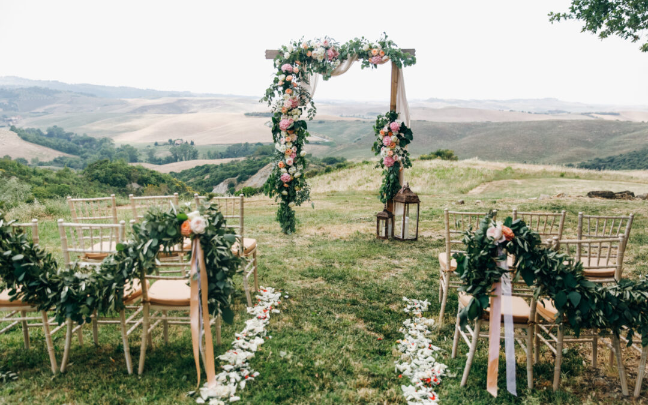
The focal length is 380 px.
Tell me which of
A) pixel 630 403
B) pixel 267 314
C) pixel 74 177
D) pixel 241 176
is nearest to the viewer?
pixel 630 403

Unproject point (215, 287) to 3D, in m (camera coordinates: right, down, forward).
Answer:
(-0.89, 0.69, 3.13)

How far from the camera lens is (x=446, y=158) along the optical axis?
97.0ft

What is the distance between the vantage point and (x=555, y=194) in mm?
13812

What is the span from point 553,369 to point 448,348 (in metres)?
0.90

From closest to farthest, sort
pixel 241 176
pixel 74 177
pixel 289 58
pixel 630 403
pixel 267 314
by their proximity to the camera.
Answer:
pixel 630 403, pixel 267 314, pixel 289 58, pixel 74 177, pixel 241 176

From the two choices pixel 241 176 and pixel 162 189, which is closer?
pixel 162 189

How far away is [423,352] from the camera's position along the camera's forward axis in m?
3.71

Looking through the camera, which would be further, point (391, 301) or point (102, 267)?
point (391, 301)

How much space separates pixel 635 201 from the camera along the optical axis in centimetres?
1148

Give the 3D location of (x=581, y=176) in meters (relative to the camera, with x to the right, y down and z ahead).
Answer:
(12.76, -1.28, 19.03)

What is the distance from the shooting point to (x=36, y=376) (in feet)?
10.6

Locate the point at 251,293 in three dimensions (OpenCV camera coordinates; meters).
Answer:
(-0.97, 1.22, 5.14)

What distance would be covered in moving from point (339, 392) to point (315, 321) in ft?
4.18

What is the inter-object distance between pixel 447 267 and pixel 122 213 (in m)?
9.19

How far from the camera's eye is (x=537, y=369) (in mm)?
3443

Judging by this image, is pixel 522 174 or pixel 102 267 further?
pixel 522 174

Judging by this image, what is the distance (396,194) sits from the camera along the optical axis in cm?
766

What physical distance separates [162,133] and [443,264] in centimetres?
8258

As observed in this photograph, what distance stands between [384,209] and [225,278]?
17.7 ft

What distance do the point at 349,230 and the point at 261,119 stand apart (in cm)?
7317

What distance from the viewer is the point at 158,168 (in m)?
46.8

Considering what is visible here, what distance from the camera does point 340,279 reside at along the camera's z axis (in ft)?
18.9
